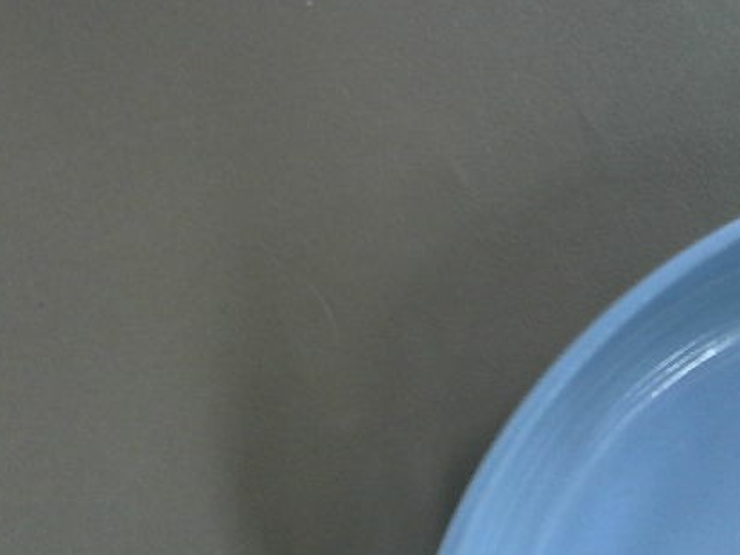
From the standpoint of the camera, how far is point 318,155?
0.152 m

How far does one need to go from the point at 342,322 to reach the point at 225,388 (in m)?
0.025

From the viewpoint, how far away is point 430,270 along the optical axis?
0.156m

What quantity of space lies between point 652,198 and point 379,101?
56 millimetres

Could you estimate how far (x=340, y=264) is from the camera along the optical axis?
6.06 inches

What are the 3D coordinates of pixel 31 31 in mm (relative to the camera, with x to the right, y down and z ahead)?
(-58, -42, 145)

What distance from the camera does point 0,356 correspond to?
148mm

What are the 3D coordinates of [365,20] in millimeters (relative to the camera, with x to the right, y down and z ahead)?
(-1, -46, 152)

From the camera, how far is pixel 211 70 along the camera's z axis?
0.149 meters

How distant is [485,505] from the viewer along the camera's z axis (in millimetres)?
157

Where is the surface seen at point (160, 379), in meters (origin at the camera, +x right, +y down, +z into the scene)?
(-0.038, 0.019, 0.151)

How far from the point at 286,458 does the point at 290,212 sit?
46 mm

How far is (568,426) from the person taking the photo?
6.15 inches

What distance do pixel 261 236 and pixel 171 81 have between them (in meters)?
0.031

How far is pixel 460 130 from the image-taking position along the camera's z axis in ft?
0.509

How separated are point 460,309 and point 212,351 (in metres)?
0.047

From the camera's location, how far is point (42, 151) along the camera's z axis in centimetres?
14.7
